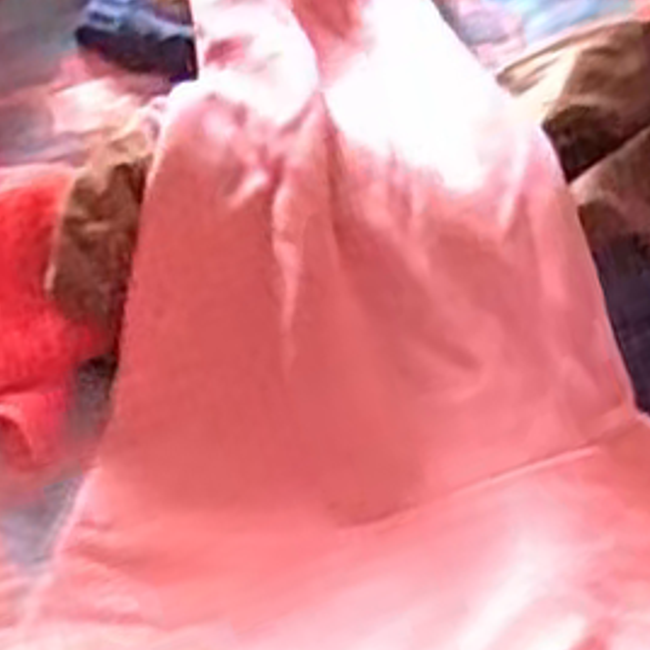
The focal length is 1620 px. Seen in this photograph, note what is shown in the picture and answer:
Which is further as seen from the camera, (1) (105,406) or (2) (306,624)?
(1) (105,406)

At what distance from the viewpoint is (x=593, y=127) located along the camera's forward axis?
31.08 inches

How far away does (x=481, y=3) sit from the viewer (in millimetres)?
996

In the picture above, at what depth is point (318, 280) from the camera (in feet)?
2.427

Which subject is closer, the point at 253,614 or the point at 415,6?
the point at 253,614

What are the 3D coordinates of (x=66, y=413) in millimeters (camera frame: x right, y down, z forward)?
(-117, 40, 737)

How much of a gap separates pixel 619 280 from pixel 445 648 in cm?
22.3

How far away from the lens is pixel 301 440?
27.88 inches

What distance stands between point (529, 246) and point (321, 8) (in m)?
0.243

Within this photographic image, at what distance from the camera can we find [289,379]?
725 millimetres

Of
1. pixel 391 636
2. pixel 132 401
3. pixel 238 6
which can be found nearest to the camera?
pixel 391 636

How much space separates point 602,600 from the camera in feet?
2.150

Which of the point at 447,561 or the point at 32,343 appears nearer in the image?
the point at 447,561

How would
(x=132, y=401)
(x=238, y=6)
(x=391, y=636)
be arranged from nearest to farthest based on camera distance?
(x=391, y=636), (x=132, y=401), (x=238, y=6)

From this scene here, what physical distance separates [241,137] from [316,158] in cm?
3.8

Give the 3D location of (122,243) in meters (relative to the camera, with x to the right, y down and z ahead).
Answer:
(-0.094, -0.038, 0.749)

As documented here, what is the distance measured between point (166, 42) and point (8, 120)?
10.1cm

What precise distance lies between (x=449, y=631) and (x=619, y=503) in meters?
0.103

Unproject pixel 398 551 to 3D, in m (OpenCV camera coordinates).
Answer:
(0.031, 0.095, 0.676)

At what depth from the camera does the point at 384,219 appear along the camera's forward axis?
0.751 m

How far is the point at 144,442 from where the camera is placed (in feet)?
2.363

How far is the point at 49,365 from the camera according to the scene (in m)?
0.745

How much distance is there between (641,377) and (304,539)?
193 millimetres
